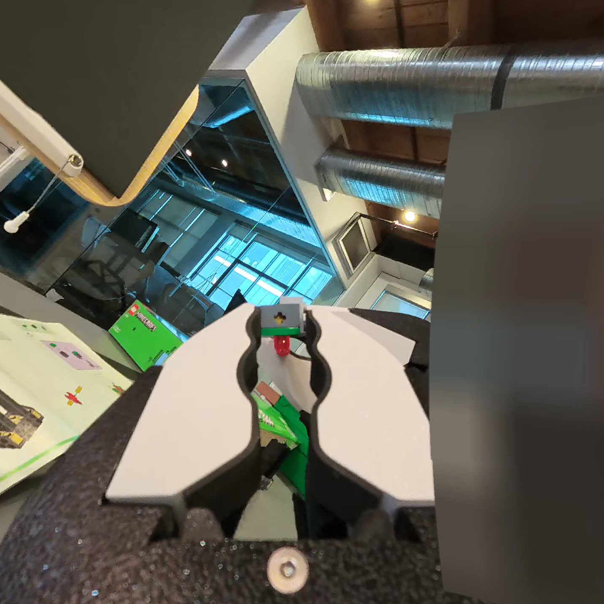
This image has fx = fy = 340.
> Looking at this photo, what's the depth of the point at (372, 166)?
3.25 m
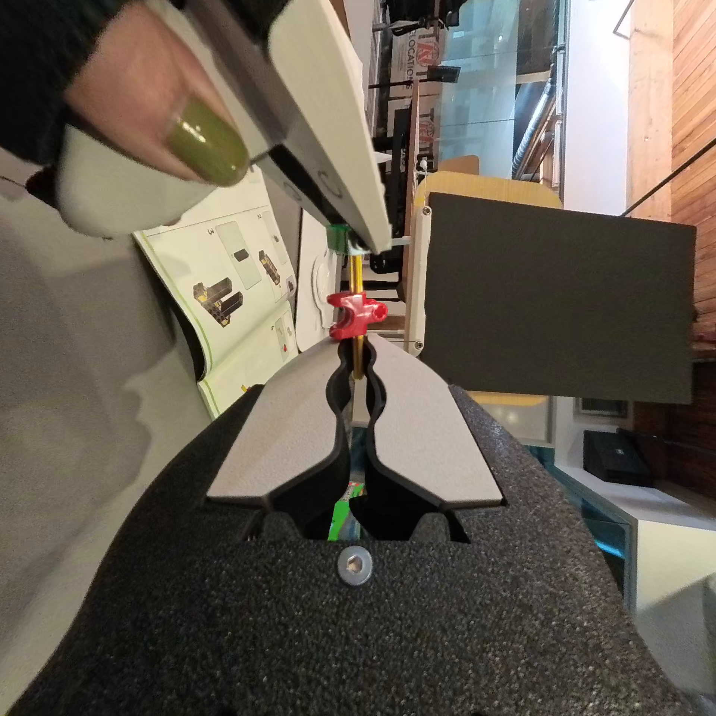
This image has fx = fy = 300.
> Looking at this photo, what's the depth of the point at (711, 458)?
2.68 m
